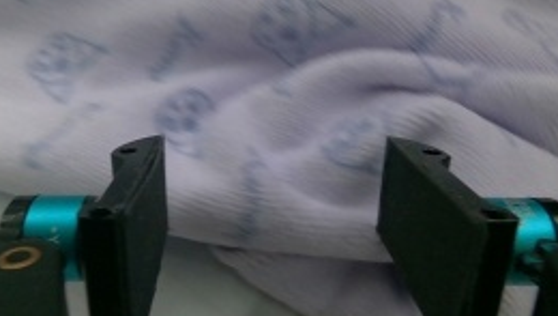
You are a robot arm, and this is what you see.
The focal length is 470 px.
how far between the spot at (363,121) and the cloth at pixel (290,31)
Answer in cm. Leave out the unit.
4
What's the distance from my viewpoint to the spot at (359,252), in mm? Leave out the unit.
99
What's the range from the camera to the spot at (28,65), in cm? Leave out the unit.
15
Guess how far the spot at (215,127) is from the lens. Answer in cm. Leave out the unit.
12
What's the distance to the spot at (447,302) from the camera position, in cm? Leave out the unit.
8
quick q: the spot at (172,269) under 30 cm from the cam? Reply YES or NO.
YES
